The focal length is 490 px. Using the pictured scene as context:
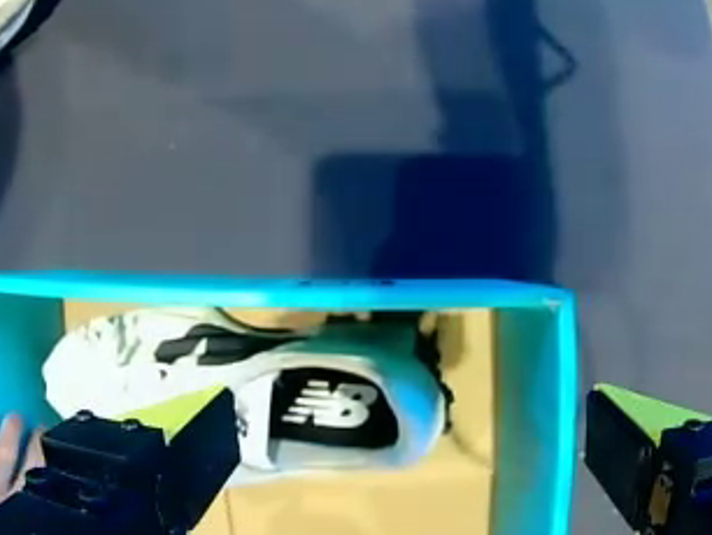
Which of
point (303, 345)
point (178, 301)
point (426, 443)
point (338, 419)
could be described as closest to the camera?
point (178, 301)

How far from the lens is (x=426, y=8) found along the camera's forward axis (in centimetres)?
35.8

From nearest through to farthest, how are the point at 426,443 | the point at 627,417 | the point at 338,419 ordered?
the point at 627,417 < the point at 426,443 < the point at 338,419

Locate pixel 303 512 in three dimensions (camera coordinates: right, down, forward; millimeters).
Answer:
(-46, 197, 360)

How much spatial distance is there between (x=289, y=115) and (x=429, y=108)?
10.8 cm

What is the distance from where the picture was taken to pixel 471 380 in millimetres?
352

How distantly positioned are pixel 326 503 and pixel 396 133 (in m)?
0.293

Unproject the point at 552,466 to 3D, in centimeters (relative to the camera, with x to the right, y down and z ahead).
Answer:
(9.7, 10.5, 22.4)

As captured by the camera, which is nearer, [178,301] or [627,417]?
[627,417]

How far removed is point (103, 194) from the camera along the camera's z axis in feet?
1.232

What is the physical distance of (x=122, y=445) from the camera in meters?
0.074

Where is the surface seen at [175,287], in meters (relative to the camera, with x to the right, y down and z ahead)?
(-0.087, 0.011, 0.227)

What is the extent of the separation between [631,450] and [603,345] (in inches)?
11.94

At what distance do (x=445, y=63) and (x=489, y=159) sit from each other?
0.276ft

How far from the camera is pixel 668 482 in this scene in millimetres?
66

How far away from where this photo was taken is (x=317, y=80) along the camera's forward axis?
36.3 centimetres

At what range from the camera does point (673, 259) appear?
1.132 feet

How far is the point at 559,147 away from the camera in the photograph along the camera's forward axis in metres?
0.352

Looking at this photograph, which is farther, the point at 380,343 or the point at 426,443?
the point at 380,343

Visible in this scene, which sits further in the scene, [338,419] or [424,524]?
[424,524]

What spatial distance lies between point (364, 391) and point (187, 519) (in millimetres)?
230

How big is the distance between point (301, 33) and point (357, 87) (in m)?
0.068

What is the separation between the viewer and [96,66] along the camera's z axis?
37.7 centimetres
